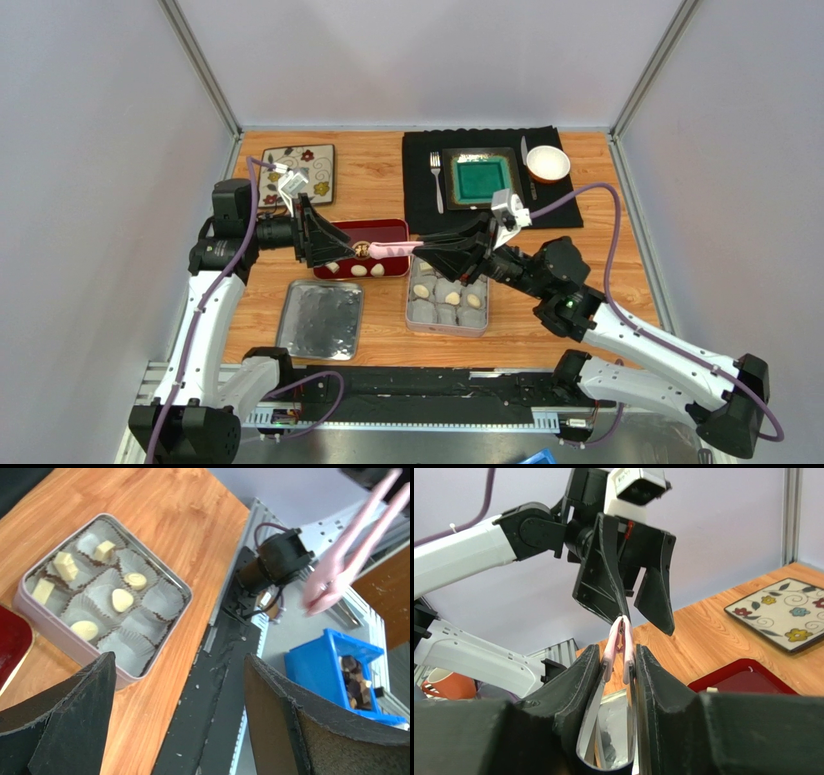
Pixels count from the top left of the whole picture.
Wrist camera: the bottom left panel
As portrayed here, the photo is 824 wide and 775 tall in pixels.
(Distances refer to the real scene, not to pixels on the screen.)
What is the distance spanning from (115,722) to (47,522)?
29.4cm

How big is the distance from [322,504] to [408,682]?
9.296 ft

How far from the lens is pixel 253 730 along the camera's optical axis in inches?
4.96

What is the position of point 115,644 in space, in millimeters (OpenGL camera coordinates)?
(-118, -30, -418)

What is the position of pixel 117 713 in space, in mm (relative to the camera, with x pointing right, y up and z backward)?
(-113, -118, -409)

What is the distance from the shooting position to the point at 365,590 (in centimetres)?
246.1

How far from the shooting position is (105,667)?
0.122m

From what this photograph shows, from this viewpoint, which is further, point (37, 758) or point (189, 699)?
point (189, 699)

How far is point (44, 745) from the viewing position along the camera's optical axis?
2.67 inches

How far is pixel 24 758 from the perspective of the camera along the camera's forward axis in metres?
0.059

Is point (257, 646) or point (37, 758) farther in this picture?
point (257, 646)

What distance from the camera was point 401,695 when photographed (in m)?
2.866

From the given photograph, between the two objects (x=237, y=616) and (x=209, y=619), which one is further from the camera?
(x=237, y=616)

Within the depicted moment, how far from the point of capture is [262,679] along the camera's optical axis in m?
0.114

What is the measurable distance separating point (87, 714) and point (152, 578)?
40.3cm

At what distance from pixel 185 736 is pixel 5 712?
1.329ft

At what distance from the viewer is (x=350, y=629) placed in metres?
0.906
